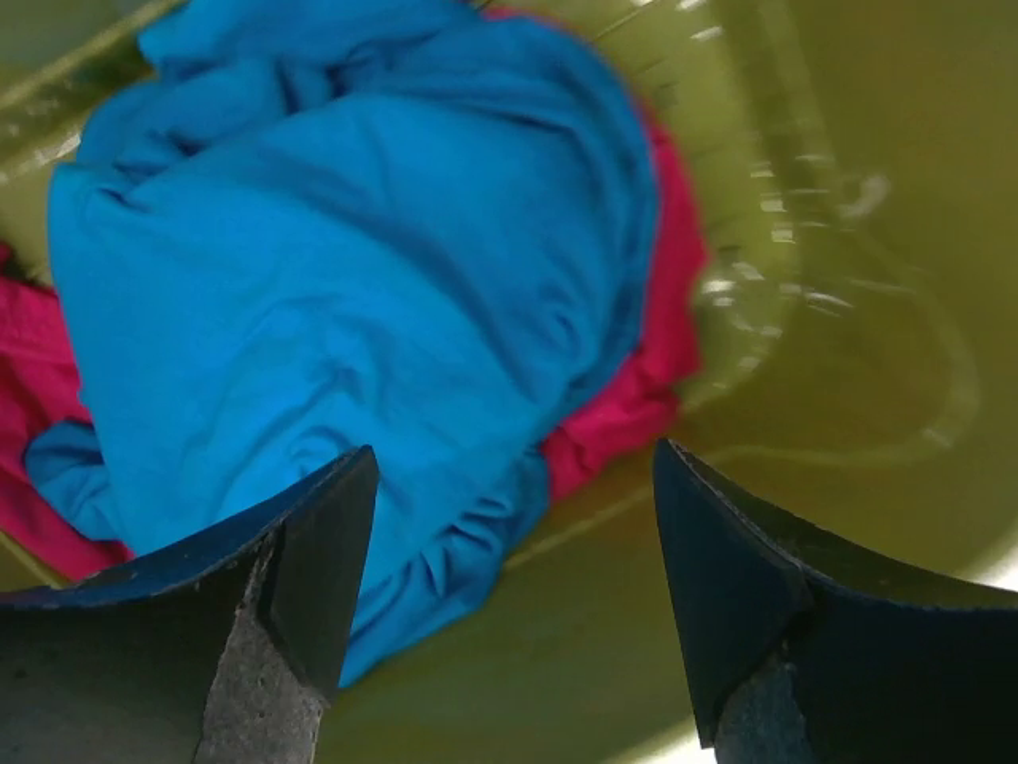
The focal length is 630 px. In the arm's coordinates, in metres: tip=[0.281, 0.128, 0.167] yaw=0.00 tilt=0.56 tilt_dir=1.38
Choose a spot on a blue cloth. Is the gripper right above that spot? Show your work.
Blue cloth: pixel (366, 223)
Going straight down, the gripper lands at: (488, 371)
Offset right in the picture ≈ -0.037 m
Offset up in the picture ≈ 0.051 m
Picture right, in the arm's axes = (cos(yaw), sin(yaw)) = (cos(0.00), sin(0.00)) = (1.000, 0.000)
Picture up, in the arm's axes = (-sin(yaw), cos(yaw)) = (0.000, 1.000)
Move = offset right × picture right + offset up × picture up = -0.037 × (1.000, 0.000) + 0.051 × (0.000, 1.000) = (-0.037, 0.051) m
Target = tip + move = (0.281, 0.128) + (-0.037, 0.051) = (0.244, 0.179) m
Distance to move = √((-0.037)² + 0.051²) = 0.063 m
Lined up (within 0.02 m)? 0.063 ≥ 0.02, so no
